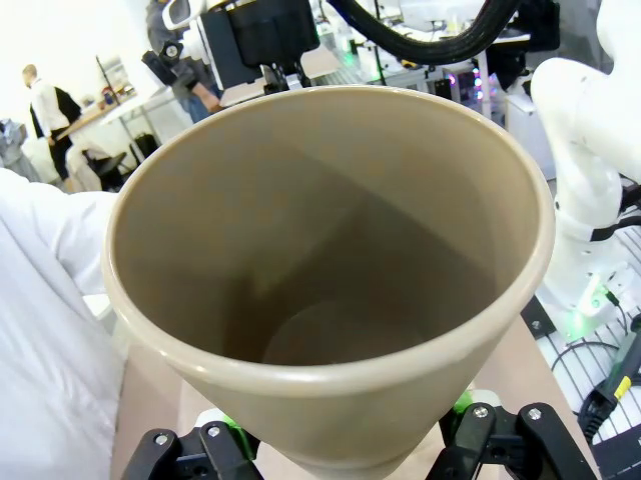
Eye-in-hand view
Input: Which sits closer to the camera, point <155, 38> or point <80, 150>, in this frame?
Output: Point <155, 38>.
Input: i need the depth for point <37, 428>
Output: Approx. 31.2 centimeters.
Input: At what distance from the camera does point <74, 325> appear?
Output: Approx. 42.7 centimeters.
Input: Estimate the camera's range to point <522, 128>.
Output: Approx. 166.4 centimeters.
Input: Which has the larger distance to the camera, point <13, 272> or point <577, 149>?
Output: Point <577, 149>.
